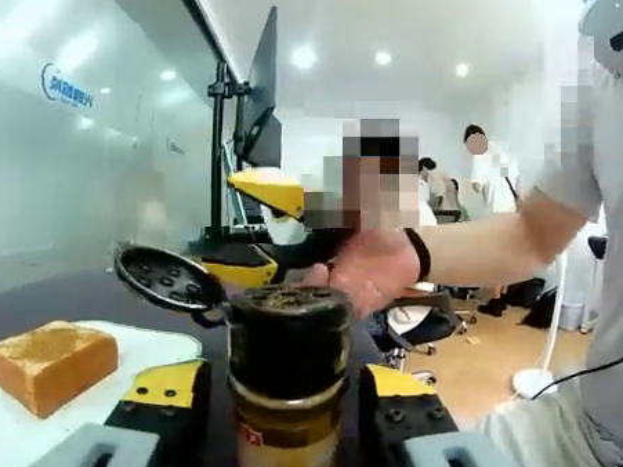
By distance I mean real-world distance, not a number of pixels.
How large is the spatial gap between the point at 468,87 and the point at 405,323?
2579mm

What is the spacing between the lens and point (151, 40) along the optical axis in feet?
3.206

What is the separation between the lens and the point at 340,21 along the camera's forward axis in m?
1.721

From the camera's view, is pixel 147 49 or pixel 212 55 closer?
pixel 147 49

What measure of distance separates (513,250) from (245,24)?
2.214m

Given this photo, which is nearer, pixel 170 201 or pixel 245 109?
pixel 245 109

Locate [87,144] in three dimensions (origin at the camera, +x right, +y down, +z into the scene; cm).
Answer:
(-68.9, -29.2, 68.5)

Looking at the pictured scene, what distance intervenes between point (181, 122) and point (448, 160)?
265.1 centimetres

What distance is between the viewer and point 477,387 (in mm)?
1223

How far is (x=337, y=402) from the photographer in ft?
0.268

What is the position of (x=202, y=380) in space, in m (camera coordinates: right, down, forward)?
(-0.039, 0.054, 0.092)

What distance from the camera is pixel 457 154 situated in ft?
9.301

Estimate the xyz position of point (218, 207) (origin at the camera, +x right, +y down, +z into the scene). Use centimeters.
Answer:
(-31.2, -8.8, 95.2)

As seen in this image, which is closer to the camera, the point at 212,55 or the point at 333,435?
the point at 333,435

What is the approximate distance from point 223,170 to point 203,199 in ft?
3.143

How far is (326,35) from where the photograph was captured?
189.8 cm

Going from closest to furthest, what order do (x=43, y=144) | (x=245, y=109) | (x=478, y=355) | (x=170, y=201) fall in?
1. (x=43, y=144)
2. (x=245, y=109)
3. (x=170, y=201)
4. (x=478, y=355)

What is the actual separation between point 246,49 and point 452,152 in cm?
230.2

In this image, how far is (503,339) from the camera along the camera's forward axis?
178.8cm

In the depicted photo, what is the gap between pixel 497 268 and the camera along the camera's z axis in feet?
0.974

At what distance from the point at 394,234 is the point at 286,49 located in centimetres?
237.2

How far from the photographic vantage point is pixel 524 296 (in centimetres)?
245.5

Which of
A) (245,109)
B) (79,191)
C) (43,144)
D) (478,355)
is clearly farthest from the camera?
(478,355)
